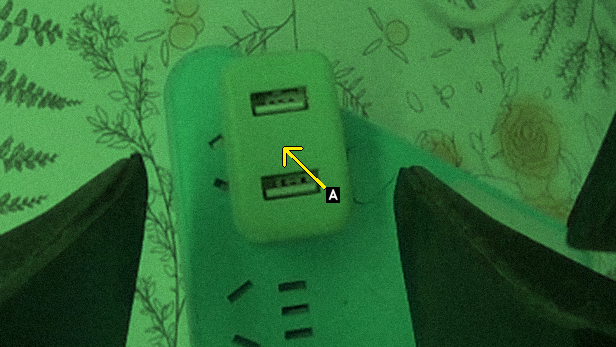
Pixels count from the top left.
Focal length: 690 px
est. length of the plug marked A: 1.6 in
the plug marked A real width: 1.0 in
